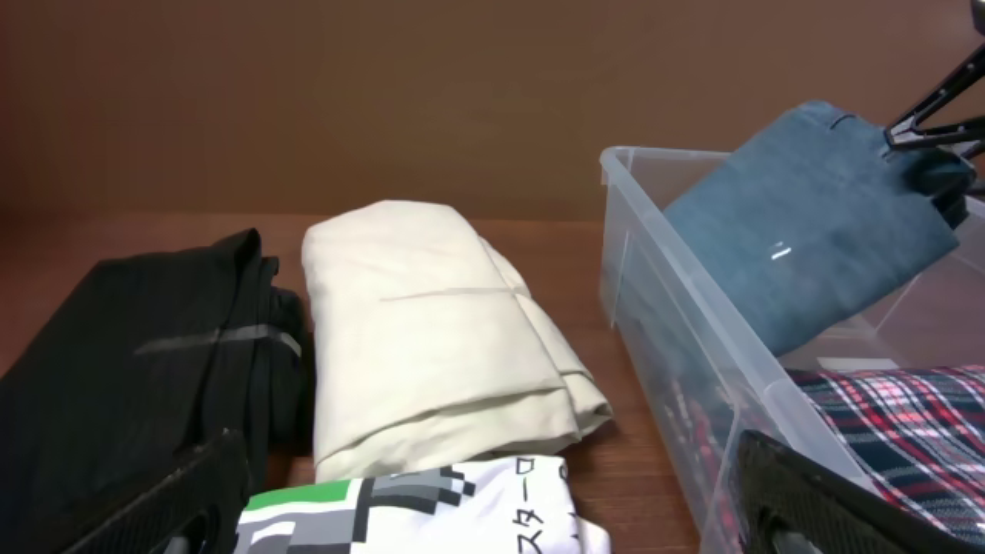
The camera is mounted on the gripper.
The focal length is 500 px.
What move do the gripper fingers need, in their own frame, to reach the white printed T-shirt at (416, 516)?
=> 1.4 in left, 5.1 in down and 3.5 in forward to get there.
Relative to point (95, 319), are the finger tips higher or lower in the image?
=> The finger tips are lower in the image.
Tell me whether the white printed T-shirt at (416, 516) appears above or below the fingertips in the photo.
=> In the photo, the white printed T-shirt at (416, 516) is below the fingertips.
